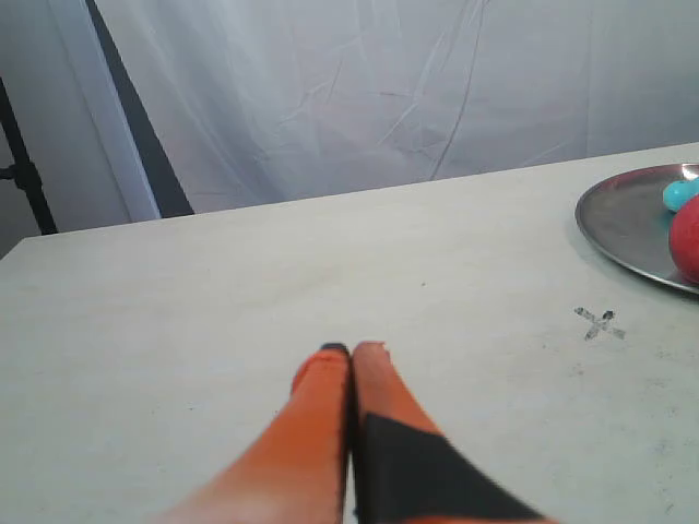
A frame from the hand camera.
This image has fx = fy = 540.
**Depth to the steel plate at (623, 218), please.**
53.5 cm from the camera.

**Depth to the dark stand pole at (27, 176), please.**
80.1 cm from the camera.

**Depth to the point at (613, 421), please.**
32.8 cm from the camera.

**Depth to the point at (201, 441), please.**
36.0 cm from the camera.

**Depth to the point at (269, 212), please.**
67.6 cm from the camera.

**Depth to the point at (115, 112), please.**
91.0 cm from the camera.

